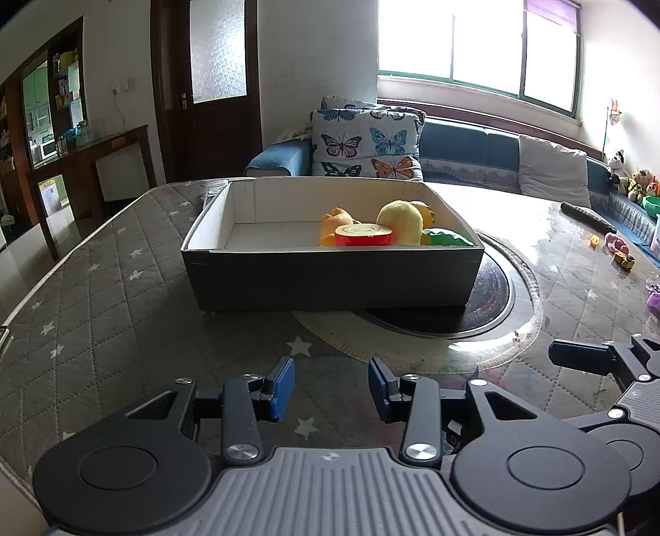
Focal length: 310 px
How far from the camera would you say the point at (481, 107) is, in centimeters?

199.0 centimeters.

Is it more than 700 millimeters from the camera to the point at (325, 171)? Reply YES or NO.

YES.

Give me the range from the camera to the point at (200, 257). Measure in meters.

0.241 meters.

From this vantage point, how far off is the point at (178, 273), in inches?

13.4 inches.

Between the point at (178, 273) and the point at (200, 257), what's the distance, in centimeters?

12.4 centimeters.

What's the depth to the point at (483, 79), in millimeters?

1975 millimeters.

